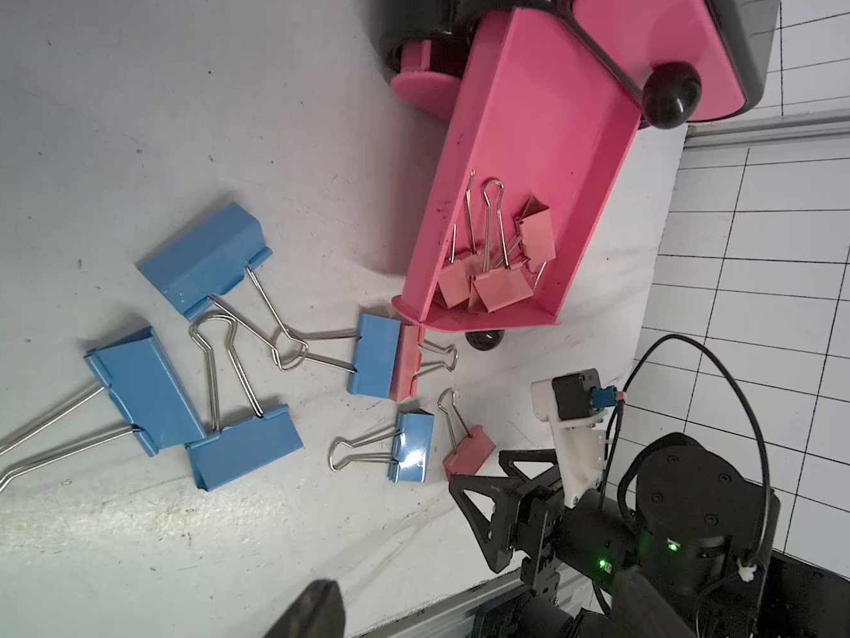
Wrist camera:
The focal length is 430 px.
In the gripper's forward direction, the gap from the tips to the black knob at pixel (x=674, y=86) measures 7.8 inches.
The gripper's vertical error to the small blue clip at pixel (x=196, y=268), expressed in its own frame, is 1.2 inches up.
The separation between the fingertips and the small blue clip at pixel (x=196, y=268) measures 7.0 inches.
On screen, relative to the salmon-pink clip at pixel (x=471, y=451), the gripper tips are lower.
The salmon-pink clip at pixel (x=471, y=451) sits 12.2 inches from the gripper's fingertips.
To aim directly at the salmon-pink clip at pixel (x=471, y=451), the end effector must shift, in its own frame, down.
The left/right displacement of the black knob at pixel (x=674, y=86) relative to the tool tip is 4.4 inches right.
